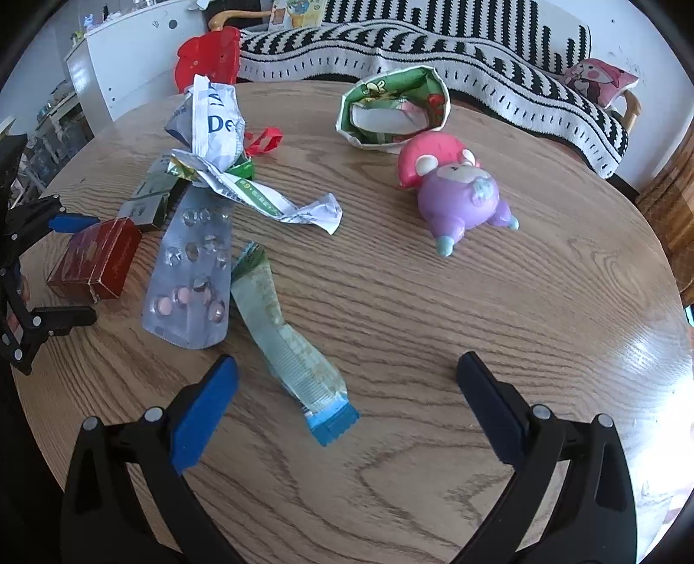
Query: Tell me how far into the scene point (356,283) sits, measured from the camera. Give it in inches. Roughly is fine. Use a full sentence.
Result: In this image, the depth of point (356,283) is roughly 5 in.
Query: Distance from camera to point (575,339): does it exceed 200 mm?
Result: Nope.
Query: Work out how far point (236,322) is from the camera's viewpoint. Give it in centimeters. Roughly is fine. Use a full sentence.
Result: Point (236,322) has a depth from the camera of 12 cm.
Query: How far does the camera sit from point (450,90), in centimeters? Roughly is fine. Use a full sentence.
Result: The camera is separated from point (450,90) by 59 cm.
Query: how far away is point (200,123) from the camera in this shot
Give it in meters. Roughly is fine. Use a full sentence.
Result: The camera sees point (200,123) at a depth of 0.12 m.
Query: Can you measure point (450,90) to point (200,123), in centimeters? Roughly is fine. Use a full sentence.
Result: distance from point (450,90) to point (200,123) is roughly 76 cm
